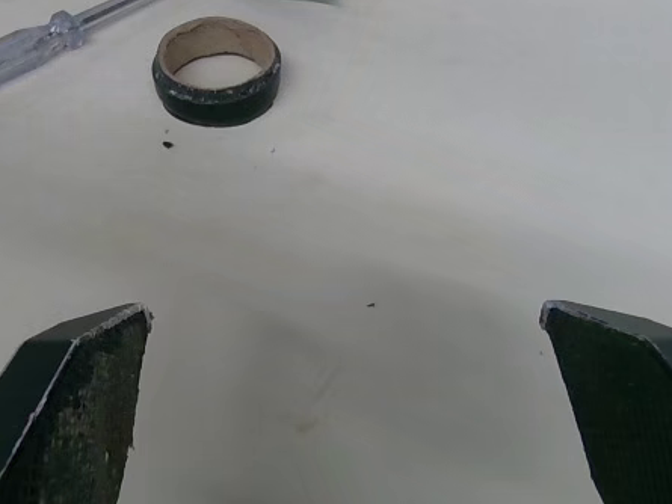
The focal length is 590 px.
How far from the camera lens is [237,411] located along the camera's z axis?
136mm

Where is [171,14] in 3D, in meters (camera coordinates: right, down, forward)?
(-0.067, -0.097, 0.241)

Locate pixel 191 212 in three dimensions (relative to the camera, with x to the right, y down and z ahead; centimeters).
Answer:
(-4.4, -1.2, 17.8)

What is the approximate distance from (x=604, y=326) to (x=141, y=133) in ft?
0.532

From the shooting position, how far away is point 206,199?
0.597 ft

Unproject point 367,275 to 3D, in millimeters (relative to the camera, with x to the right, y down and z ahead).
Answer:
(8, 7, 167)

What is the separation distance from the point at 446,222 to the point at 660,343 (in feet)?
0.356

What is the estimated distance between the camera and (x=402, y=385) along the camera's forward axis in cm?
14.4

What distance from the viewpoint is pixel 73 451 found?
0.066 m

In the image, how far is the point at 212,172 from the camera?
0.622ft

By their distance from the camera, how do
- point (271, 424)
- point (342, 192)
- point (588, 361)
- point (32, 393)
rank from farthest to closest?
point (342, 192)
point (271, 424)
point (588, 361)
point (32, 393)

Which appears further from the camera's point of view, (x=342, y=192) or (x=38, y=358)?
(x=342, y=192)

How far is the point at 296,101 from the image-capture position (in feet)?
0.704

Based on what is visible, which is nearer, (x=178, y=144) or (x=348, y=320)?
(x=348, y=320)

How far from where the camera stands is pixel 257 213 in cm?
18.0

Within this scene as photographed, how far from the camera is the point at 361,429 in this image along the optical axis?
5.35 inches

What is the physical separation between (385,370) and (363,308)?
2.0 centimetres

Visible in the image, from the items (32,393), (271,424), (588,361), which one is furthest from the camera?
(271,424)

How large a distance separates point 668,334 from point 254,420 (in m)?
0.089

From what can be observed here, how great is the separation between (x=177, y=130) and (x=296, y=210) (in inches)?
2.14

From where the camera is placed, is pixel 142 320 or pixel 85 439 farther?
pixel 142 320

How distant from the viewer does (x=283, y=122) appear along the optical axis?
20.7 centimetres
